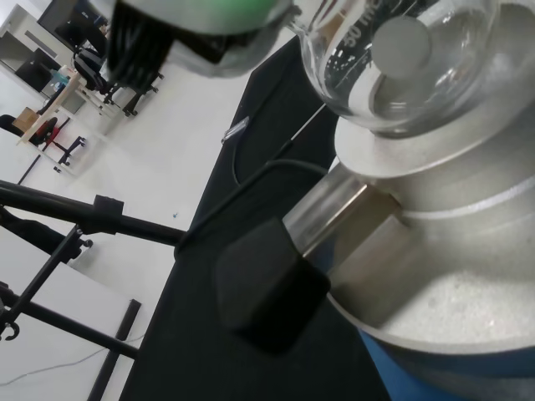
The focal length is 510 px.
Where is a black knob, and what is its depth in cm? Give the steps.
Position in the image: (268, 283)
Edge pixels: (224, 324), (305, 259)
Size in the image = √((305 - 224)² + (324 - 259)²) = 104 px
Physical size ≈ 3.0 cm
Depth = focal length · physical size / size in the image = 510 · 3.0 / 104 = 14.7 cm
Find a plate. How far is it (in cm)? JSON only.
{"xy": [435, 158], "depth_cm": 12.2}
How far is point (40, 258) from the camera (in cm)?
213.6
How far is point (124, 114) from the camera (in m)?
5.699
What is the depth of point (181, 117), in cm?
395.0
